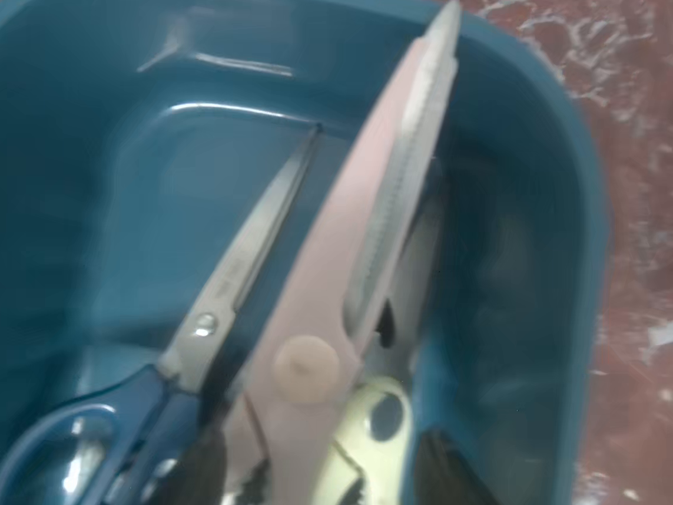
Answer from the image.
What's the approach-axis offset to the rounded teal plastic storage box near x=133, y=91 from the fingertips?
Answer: Close to 0.08 m.
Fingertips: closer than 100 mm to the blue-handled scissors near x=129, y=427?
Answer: Yes
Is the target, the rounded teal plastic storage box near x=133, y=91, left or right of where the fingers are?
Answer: Left, judging by the image.
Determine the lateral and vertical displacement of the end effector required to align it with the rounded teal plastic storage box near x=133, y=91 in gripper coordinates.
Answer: Move 0.07 m left and 0.06 m up.
